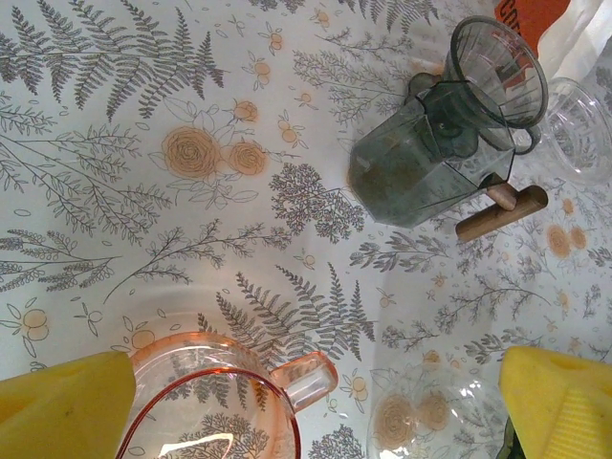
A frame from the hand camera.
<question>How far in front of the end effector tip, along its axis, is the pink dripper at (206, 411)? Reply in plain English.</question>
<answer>It's 8.8 cm.</answer>
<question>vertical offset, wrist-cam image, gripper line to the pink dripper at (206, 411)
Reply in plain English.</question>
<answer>Roughly 13.1 cm down.</answer>
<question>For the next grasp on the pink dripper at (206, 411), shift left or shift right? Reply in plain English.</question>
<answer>I'm going with left.</answer>
